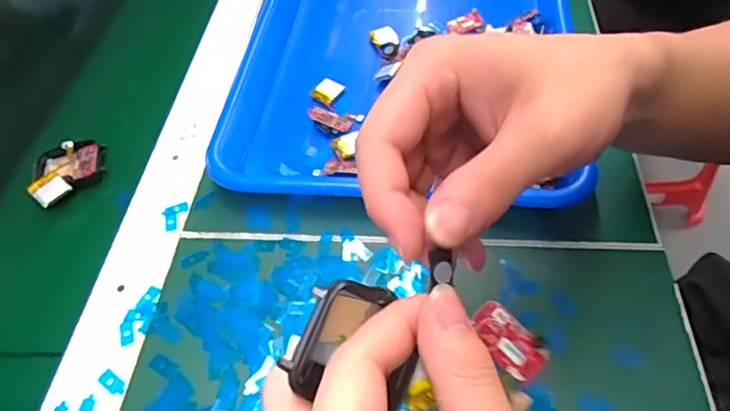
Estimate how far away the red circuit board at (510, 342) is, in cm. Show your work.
Endpoints: (473, 315), (541, 372)
Actual size ≈ 3.0 cm
Size in the image = √((541 - 473)² + (372 - 315)²) = 89 px
Focal length ≈ 550 px
Depth = focal length · actual size / size in the image = 550 · 3.0 / 89 = 18.5 cm
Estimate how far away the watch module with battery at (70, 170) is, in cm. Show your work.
Endpoints: (26, 191), (105, 148)
Actual size ≈ 6.2 cm
Size in the image = √((105 - 26)² + (191 - 148)²) = 90 px
Depth = focal length · actual size / size in the image = 550 · 6.2 / 90 = 37.9 cm
